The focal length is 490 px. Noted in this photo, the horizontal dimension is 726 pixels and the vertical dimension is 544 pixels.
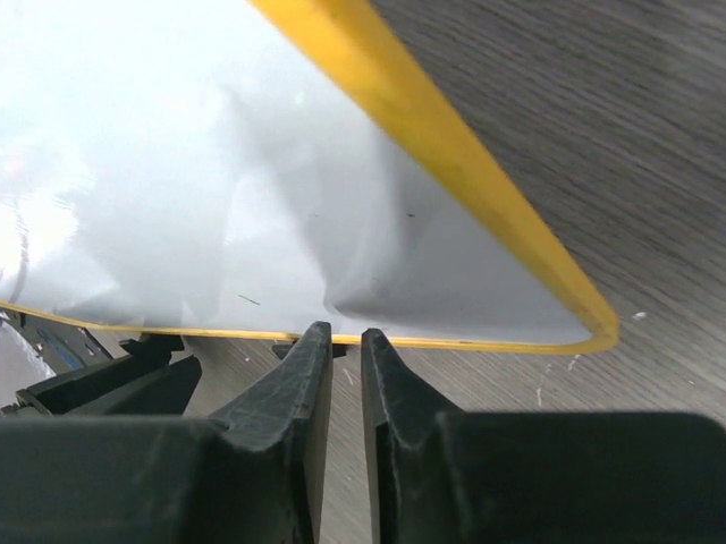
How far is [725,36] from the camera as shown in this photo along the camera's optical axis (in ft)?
0.408

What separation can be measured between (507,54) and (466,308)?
0.082 m

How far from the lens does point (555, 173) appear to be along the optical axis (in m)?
0.159

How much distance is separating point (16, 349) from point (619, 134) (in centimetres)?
62.9

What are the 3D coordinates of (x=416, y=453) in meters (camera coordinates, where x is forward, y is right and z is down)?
(0.041, 0.005, 0.015)

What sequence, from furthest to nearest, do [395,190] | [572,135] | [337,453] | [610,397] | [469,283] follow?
1. [337,453]
2. [610,397]
3. [572,135]
4. [469,283]
5. [395,190]

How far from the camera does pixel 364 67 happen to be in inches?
2.62

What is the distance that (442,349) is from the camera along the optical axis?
0.209 meters

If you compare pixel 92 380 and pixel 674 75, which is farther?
pixel 92 380

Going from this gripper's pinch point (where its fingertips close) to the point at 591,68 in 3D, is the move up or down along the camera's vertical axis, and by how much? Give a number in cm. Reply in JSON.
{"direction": "up", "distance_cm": 7.9}

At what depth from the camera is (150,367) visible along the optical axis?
0.309 m

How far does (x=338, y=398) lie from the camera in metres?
0.258

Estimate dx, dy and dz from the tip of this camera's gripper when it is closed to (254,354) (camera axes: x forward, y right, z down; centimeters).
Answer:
(13.9, -5.8, 2.9)

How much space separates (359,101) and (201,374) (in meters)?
0.291

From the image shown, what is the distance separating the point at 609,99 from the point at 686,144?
0.024 m

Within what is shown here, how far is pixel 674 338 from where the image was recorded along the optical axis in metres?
0.156

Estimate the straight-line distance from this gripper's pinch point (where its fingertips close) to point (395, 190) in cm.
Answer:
6.8

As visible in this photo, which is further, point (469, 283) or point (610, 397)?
point (610, 397)

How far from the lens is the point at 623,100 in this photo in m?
0.141

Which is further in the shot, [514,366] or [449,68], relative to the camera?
[514,366]

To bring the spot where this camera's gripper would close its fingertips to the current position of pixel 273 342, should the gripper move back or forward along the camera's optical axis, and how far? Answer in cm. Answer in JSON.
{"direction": "forward", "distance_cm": 12.4}

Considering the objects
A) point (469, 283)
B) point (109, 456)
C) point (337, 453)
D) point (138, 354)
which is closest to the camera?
point (109, 456)

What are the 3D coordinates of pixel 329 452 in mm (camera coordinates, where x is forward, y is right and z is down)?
(280, -19, 104)

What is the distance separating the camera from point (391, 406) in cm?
8.5

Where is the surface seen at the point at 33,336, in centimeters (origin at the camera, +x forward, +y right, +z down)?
(49.0, -33.7, 6.5)

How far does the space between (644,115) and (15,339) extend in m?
0.622
